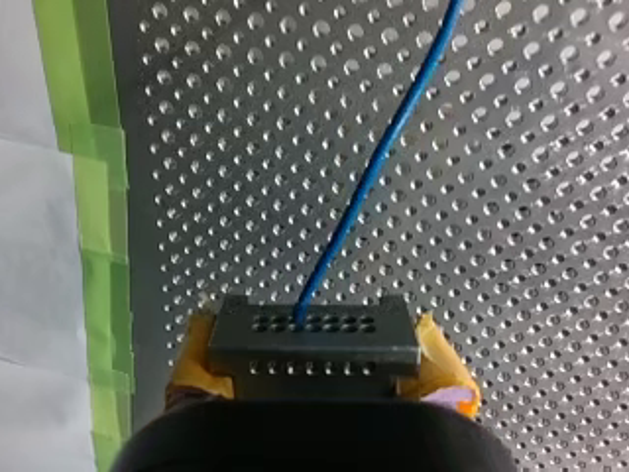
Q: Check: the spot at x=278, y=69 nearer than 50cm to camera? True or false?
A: True
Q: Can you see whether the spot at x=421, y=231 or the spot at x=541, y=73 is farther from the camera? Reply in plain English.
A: That would be the spot at x=421, y=231.
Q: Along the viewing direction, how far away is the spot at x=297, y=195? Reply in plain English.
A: Roughly 41.2cm from the viewpoint.
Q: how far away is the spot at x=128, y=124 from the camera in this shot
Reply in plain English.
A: Roughly 40.6cm from the viewpoint.
